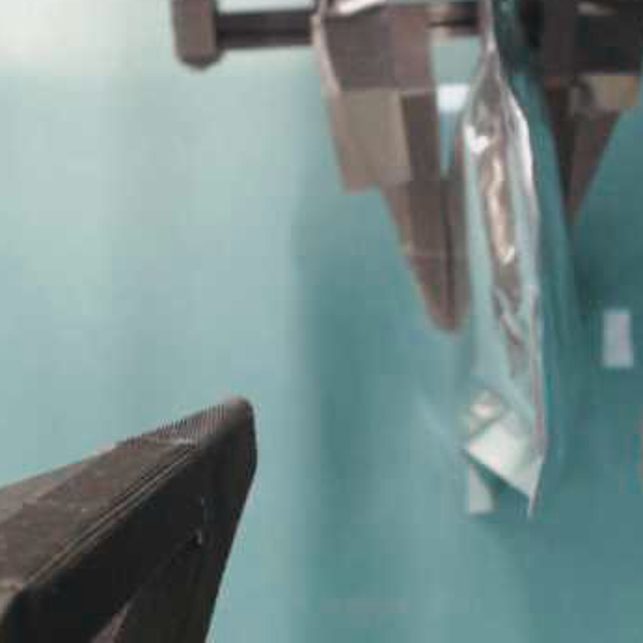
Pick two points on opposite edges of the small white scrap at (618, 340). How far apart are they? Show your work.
Real size ≈ 2.0 cm
Edges: (618, 308), (618, 368)
Apparent size = 368 - 308 = 60 px
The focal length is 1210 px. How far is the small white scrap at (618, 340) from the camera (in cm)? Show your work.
Depth = focal length · real size / apparent size = 1210 · 2.0 / 60 = 40.3 cm
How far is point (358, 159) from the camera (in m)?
0.305
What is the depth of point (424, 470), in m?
0.380
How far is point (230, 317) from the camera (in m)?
0.384
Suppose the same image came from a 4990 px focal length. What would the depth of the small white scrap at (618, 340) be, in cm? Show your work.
Depth = focal length · real size / apparent size = 4990 · 2.0 / 60 = 166.3 cm
